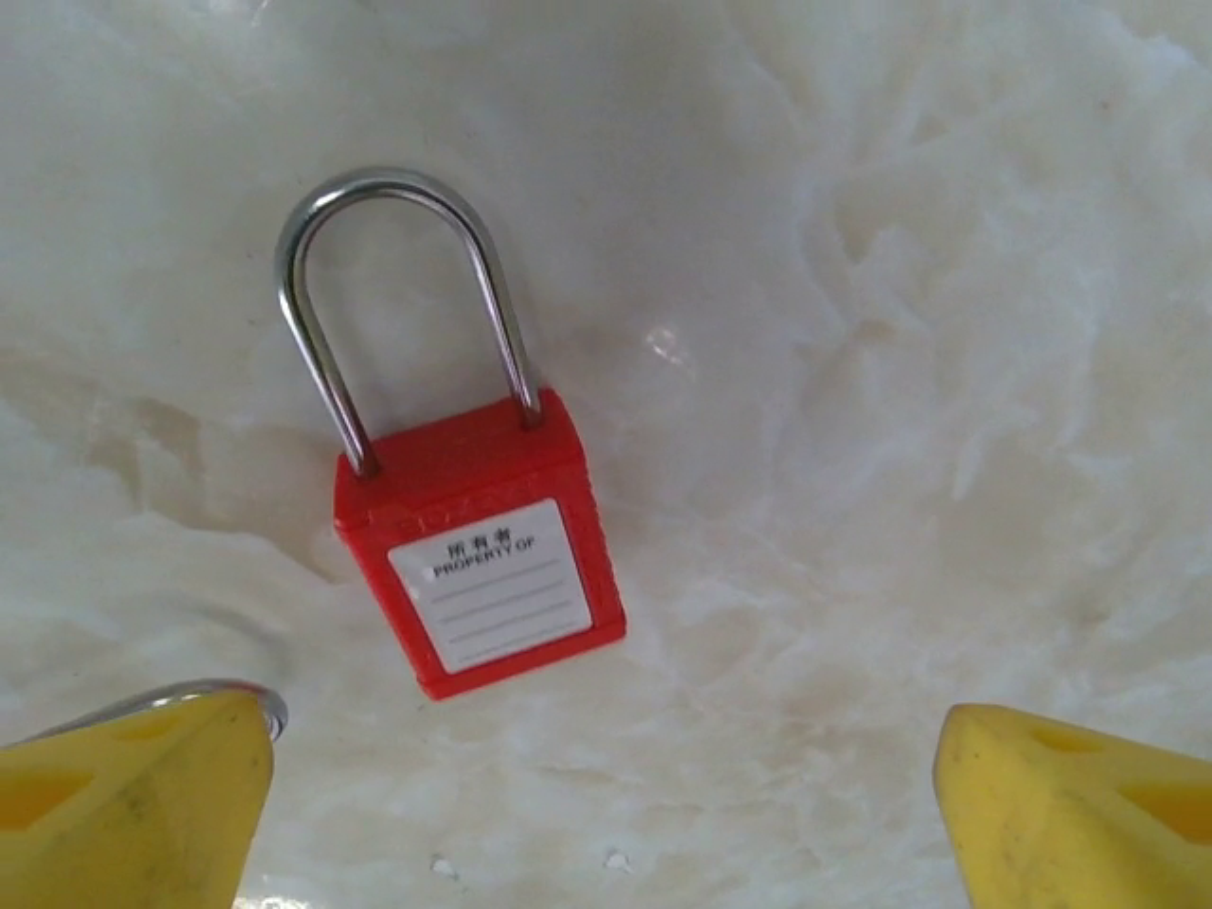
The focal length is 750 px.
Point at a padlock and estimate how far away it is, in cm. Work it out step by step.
Pixel: (464, 516)
Edge pixels: (355, 174), (520, 671)
Apparent size = √((520 - 355)² + (671 - 174)²) = 524 px
True size ≈ 8.6 cm
Distance from the camera = focal length × true size / apparent size = 750 × 8.6 / 524 = 12.3 cm
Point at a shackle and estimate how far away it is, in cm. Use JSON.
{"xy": [364, 184], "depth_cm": 10.3}
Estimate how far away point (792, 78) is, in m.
0.110
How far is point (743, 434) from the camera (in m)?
0.144
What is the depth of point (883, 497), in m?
0.162
